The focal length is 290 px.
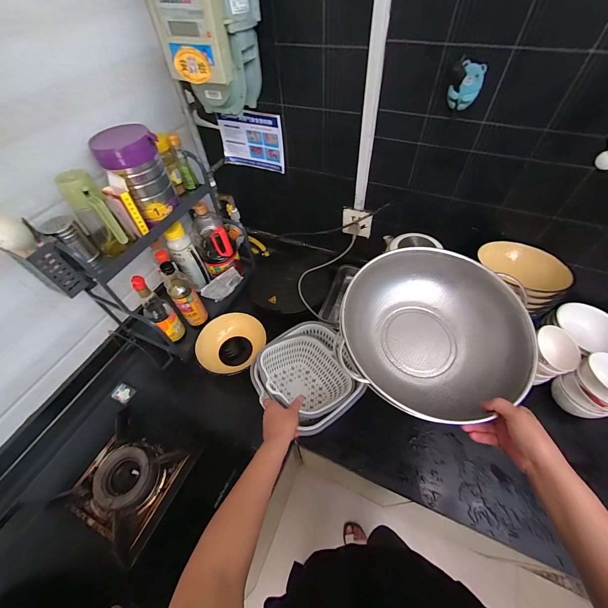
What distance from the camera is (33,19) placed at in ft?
1.642

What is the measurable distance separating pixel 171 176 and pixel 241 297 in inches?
15.39

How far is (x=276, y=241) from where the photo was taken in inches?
41.45

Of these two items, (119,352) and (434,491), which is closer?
(434,491)

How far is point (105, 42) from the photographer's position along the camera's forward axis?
1.955 ft

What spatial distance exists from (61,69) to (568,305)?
1284mm

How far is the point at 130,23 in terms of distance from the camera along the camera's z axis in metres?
0.619

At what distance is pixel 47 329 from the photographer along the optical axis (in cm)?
69.2

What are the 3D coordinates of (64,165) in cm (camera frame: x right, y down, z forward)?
(-51.1, -29.5, 60.9)

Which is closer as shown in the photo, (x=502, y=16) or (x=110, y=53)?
(x=502, y=16)

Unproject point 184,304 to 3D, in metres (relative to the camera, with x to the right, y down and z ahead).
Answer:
(-0.330, 0.002, 0.792)

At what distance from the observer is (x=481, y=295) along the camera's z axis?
529mm

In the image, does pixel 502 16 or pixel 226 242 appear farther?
pixel 226 242

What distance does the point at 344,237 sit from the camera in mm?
980

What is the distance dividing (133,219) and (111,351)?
41.2 centimetres

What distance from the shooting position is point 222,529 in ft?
1.146

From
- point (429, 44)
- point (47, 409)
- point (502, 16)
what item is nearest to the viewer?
point (502, 16)

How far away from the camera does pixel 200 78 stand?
0.554m

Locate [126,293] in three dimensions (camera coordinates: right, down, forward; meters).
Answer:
(-0.511, -0.031, 0.821)

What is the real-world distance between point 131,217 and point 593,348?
1190mm

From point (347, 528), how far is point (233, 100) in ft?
4.877

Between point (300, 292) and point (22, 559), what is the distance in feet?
3.638

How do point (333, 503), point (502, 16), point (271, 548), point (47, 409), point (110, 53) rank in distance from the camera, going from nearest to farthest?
point (502, 16) < point (110, 53) < point (47, 409) < point (271, 548) < point (333, 503)
